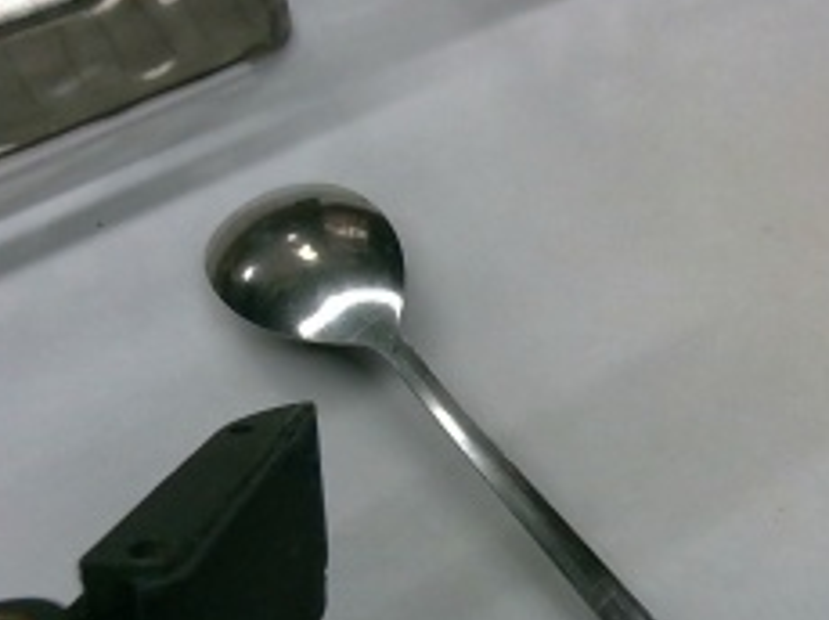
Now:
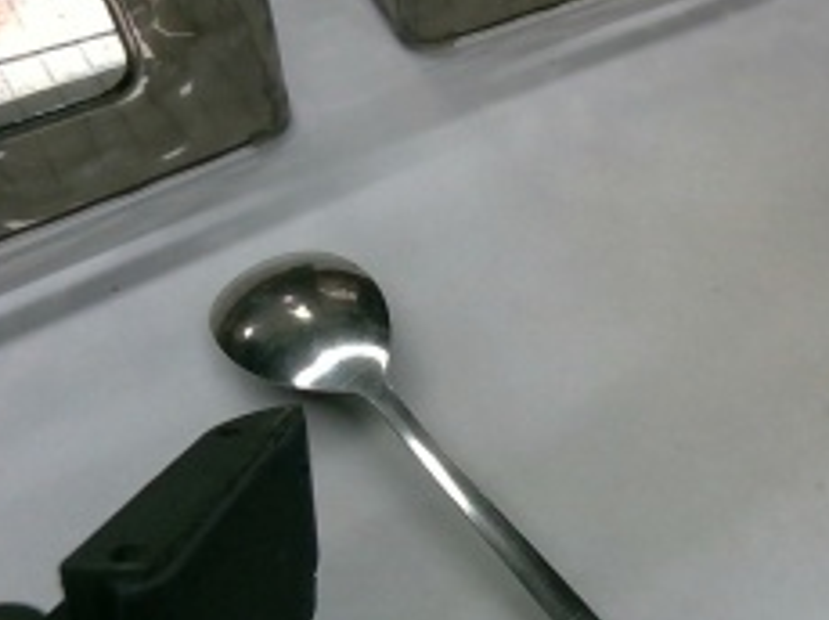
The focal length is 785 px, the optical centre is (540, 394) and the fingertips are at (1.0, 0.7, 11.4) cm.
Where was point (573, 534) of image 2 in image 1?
[606, 503]
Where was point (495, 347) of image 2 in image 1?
[520, 294]
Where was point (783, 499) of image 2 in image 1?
out of view
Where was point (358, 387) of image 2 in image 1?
[369, 339]
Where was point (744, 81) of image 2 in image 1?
out of view
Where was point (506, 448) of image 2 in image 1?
[532, 407]
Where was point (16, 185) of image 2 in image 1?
out of view
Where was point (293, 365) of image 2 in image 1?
[297, 313]
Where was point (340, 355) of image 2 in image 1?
[349, 301]
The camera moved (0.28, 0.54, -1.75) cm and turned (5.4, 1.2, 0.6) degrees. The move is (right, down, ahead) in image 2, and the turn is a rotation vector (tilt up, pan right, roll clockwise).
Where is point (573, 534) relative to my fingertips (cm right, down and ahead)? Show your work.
Same point in image 1: (606, 503)
Lens distortion: small
With the camera's turn undone = (606, 503) rotated by (-5.4, -1.2, -0.6) degrees = (592, 579)
Shift in y = 579 - 534 = 45 px
Pixels from centre = 579 - 394 = 185 px
Depth = (focal length · move down - pixels from centre · move ahead) / shift = (785 · 0.54 - 185 · (-1.75)) / 45 = (423.9 - (-323.75)) / 45 = 747.65 / 45 = 16.6 cm
Right of the camera = (x - centre x) · depth / focal length = (573 - 540) · 16.6 / 785 = 0.7 cm
Down from the camera = (y - centre y) · depth / focal length = (534 - 394) · 16.6 / 785 = 3.0 cm
Offset = (right, down, depth) - fingertips = (0.7, 3.0, 16.6) - (1.0, 0.7, 11.4) = (-0.3, 2.3, 5.2) cm
If I closed now, would that point be between the fingertips? no
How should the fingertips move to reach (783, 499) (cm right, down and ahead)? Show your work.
Same point in image 1: out of view, so can't triangulate
Depth by eye ≈ 18.1 cm
Right of the camera = (x - centre x) · depth / focal length = (783 - 540) · 18.1 / 785 = 5.6 cm
Down from the camera = (y - centre y) · depth / focal length = (499 - 394) · 18.1 / 785 = 2.4 cm
Offset = (right, down, depth) - fingertips = (5.6, 2.4, 18.1) - (1.0, 0.7, 11.4) = (4.6, 1.7, 6.7) cm
If I closed now, would that point be between the fingertips? no
